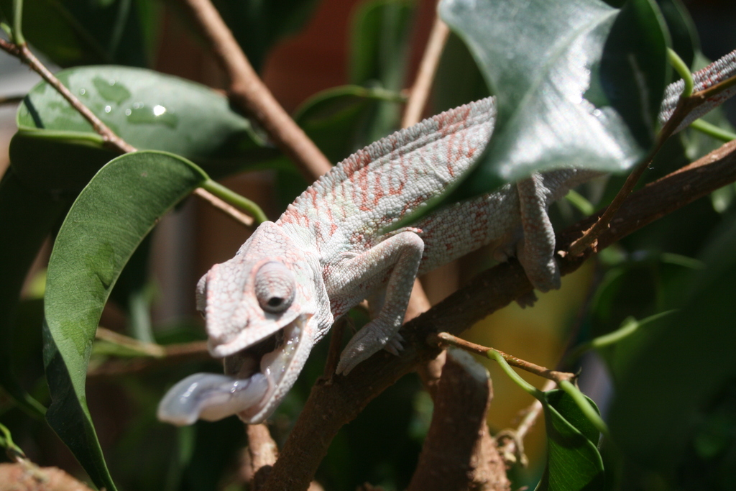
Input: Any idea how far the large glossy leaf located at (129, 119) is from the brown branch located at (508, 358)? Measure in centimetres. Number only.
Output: 14.6
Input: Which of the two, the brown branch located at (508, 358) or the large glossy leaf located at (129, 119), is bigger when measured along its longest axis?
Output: large glossy leaf
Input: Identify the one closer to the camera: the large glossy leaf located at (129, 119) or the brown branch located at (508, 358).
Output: brown branch
